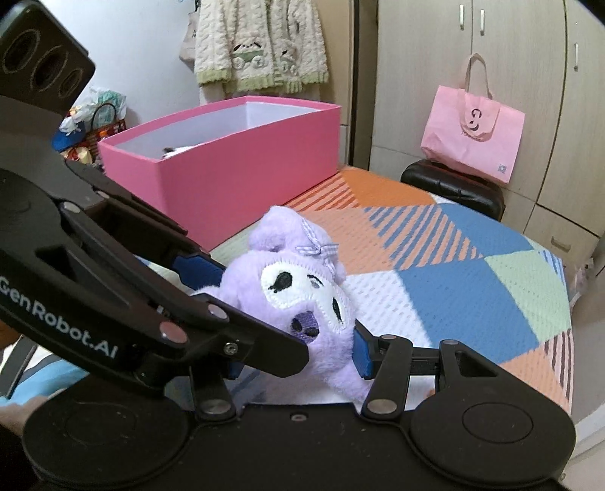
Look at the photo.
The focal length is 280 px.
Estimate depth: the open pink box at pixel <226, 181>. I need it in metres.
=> 0.259 metres.
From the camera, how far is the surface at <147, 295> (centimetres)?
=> 6.8 centimetres.
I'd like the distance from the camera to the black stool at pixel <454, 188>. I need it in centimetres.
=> 74.4 centimetres.
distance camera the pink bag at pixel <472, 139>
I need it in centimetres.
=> 69.2 centimetres.
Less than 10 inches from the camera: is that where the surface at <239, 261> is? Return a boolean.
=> True
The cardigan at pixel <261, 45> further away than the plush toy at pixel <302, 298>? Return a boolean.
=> True
